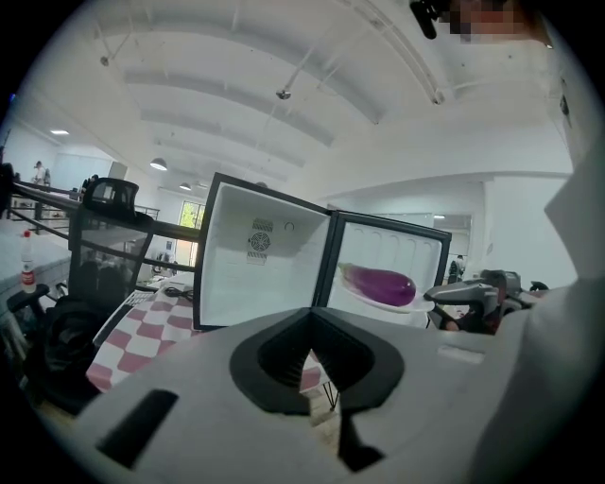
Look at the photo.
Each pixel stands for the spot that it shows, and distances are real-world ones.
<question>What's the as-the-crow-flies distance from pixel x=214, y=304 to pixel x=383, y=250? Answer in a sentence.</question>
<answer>I get 0.64m.</answer>
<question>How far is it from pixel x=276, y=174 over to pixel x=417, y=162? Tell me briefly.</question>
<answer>Just about 4.48m.</answer>
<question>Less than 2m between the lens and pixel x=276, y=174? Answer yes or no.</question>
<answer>no</answer>
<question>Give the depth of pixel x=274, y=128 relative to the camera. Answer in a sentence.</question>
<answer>I'd estimate 2.86m.</answer>
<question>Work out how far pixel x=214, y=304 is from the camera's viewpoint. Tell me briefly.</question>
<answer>Roughly 0.46m from the viewpoint.</answer>
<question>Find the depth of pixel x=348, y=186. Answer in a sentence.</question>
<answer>It's 2.69m away.</answer>
